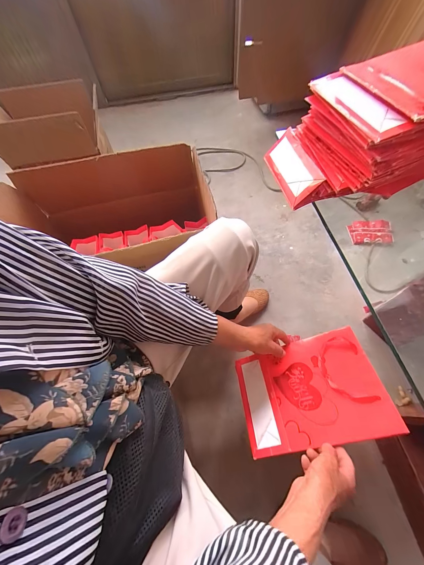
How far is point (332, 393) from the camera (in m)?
0.45
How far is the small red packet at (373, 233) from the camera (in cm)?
93.7
